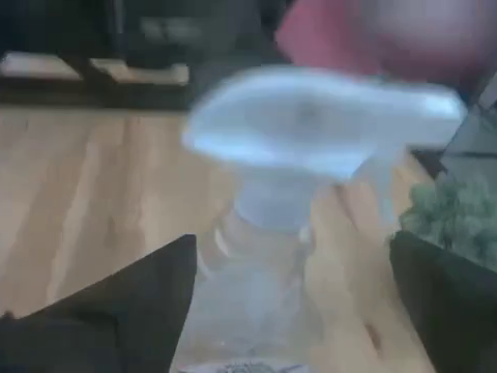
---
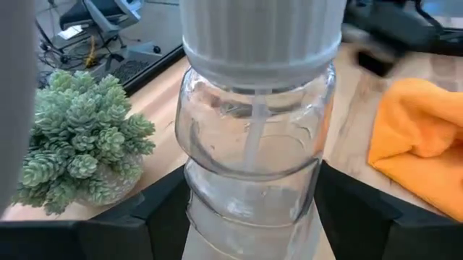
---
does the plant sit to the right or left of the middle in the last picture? Left
